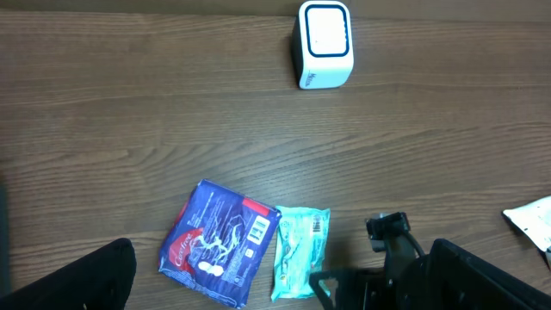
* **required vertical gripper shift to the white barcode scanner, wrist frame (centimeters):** 2.4 up
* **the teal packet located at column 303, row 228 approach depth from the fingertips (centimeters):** 24.3
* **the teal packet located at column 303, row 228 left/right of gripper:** right
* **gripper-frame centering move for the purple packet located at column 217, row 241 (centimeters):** 7.3 left / 17.2 down
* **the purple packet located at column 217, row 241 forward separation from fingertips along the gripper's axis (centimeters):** 19.0
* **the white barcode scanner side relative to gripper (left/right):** right
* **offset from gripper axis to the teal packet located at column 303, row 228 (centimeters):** 3.8 right / 19.8 down
